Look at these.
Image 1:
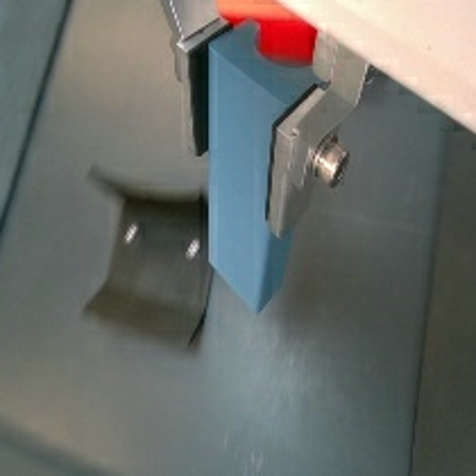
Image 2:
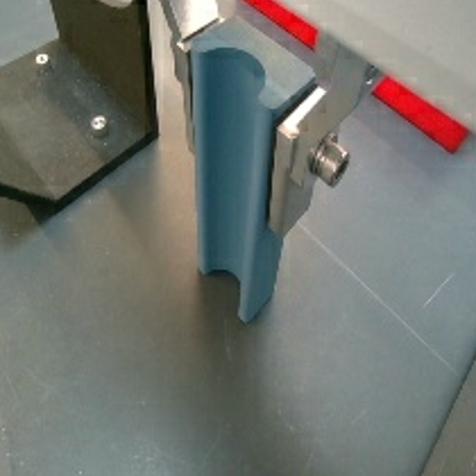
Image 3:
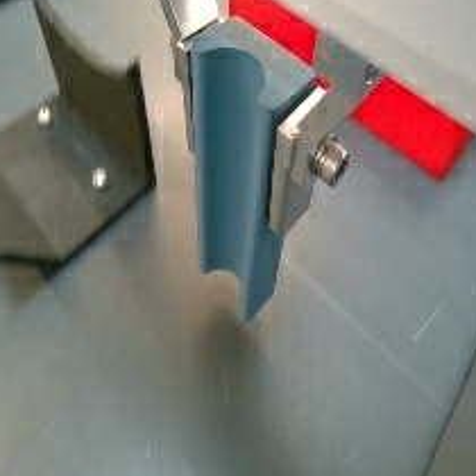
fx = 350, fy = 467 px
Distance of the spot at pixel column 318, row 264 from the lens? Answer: The camera is 229 mm from the spot at pixel column 318, row 264.
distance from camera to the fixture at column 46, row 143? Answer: It's roughly 264 mm from the lens.
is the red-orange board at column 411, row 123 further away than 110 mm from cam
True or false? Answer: true
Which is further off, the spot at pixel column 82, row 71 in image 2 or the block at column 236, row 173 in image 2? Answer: The spot at pixel column 82, row 71 in image 2 lies farther out.
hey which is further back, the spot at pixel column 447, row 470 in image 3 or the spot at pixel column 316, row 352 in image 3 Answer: It would be the spot at pixel column 316, row 352 in image 3.
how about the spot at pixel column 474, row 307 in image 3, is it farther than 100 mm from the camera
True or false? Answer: true
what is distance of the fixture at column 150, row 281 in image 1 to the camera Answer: It's roughly 380 mm from the lens.
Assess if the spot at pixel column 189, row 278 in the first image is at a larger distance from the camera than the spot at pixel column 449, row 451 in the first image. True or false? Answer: true
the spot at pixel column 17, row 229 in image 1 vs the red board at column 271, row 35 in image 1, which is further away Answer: It would be the spot at pixel column 17, row 229 in image 1.
